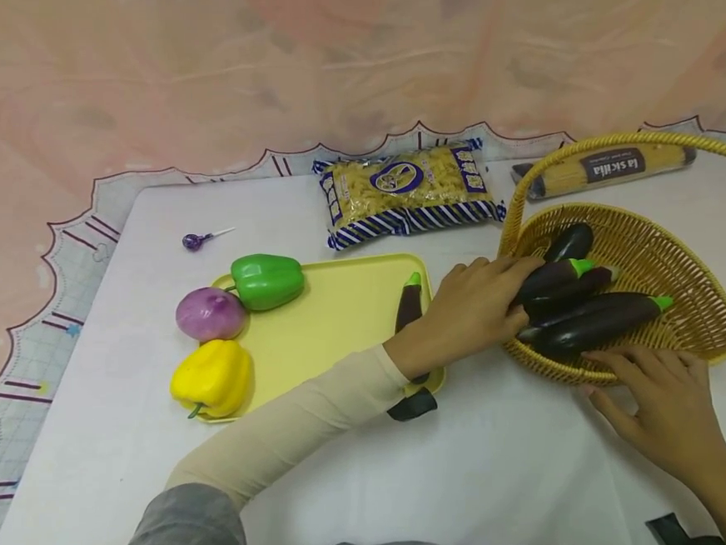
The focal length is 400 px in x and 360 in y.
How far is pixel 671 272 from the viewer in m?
0.459

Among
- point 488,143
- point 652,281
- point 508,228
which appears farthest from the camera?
point 488,143

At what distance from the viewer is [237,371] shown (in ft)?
1.520

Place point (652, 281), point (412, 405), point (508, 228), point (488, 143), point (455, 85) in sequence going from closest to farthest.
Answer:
1. point (412, 405)
2. point (508, 228)
3. point (652, 281)
4. point (455, 85)
5. point (488, 143)

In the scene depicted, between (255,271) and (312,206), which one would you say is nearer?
(255,271)

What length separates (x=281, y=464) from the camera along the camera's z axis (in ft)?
1.099

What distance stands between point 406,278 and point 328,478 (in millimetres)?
276

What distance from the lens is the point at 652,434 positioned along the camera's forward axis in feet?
1.096

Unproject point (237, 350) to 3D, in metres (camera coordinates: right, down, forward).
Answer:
(-0.146, 0.101, 0.486)

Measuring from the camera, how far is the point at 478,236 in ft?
1.896

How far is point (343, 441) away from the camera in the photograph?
1.494ft

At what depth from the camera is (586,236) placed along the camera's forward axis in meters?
0.486

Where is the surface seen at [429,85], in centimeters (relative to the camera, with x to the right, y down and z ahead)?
(9.2, -28.4, 53.7)

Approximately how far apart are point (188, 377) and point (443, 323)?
281 mm

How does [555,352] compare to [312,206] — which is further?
[312,206]

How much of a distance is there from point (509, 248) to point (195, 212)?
0.501 m

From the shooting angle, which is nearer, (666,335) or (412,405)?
(412,405)

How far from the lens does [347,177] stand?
0.607m

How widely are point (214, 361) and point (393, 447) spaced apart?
0.224 metres

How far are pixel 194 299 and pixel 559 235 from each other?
48.3 centimetres

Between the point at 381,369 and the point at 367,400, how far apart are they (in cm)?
3.0

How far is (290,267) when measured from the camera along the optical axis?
0.536m

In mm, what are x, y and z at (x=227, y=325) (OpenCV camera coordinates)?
(-165, 72, 509)
